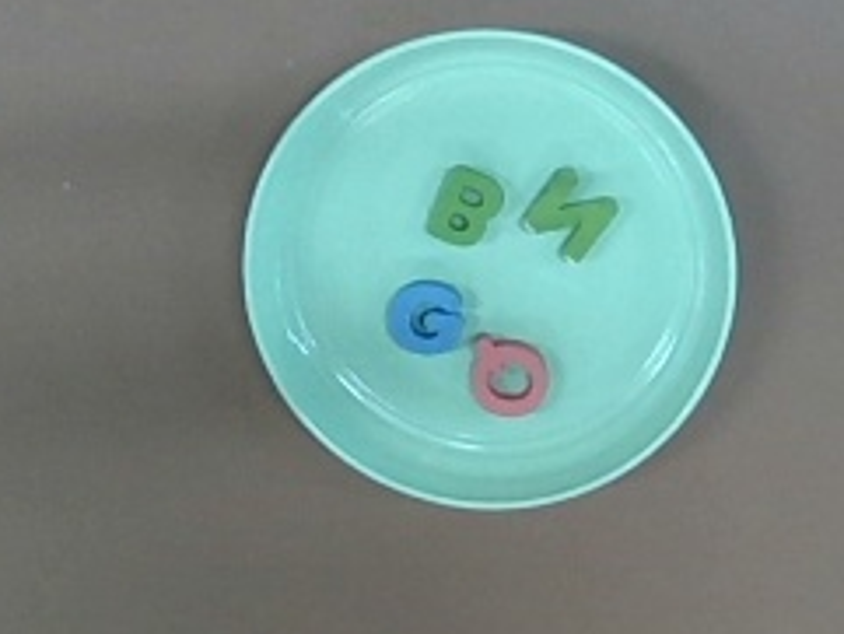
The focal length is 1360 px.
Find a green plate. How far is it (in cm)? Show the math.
Location: (502, 180)
Endpoints: (246, 269), (733, 269)
Span in pixels = 733 - 246 = 487 px
Real span: about 19.6 cm
Depth = focal length * real span / span in pixels = 1360 * 19.6 / 487 = 54.7 cm
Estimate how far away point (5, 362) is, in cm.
58.4
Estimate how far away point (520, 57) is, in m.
0.543
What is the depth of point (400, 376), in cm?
57.6
